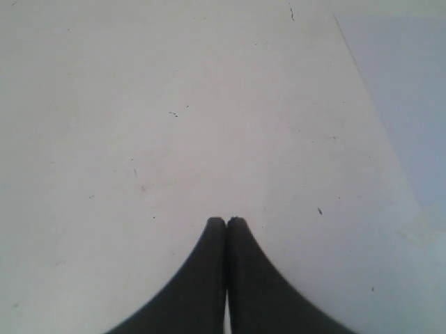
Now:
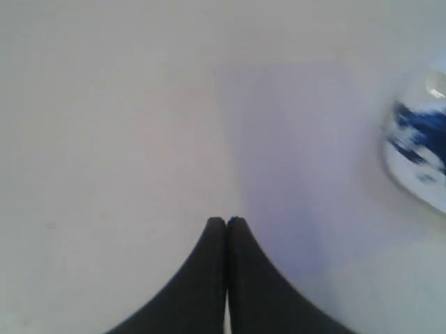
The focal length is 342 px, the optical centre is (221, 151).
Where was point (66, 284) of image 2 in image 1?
[176, 163]
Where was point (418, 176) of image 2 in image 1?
out of view
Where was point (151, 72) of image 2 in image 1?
[278, 10]
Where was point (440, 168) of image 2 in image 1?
out of view
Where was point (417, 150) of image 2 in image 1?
out of view
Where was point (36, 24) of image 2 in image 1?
out of view
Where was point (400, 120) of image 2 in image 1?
out of view
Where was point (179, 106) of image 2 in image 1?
[307, 38]
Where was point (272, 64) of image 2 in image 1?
[412, 19]
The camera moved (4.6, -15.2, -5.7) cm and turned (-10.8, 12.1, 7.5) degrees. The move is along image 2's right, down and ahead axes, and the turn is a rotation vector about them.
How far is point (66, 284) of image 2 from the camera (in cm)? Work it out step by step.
Same point in image 1: (176, 163)
Lens distortion: small
With the camera's turn undone = (176, 163) rotated by (10.8, -12.1, -7.5) degrees = (96, 108)
Disparity in y = 108 - 284 = -176 px
Pixels from centre = 108 - 151 = -43 px
Depth = (focal length · move down - pixels from centre · move ahead) / disparity = (342 · (-15.2) - (-43) · (-5.7)) / (-176) = (-5198.4 - 245.1) / (-176) = -5443.5 / (-176) = 30.9 cm
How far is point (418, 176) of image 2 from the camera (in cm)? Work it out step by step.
Same point in image 1: out of view, so can't triangulate
Estimated depth ≈ 43.7 cm
